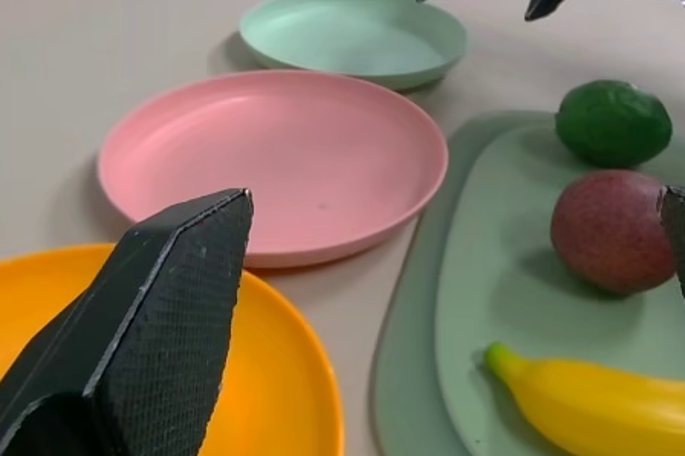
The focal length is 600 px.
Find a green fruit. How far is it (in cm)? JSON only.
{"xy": [610, 123], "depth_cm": 36.6}
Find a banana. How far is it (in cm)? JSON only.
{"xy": [638, 427], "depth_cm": 19.8}
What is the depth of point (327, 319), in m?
0.27
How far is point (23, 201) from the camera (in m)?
0.32
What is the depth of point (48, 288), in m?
0.26
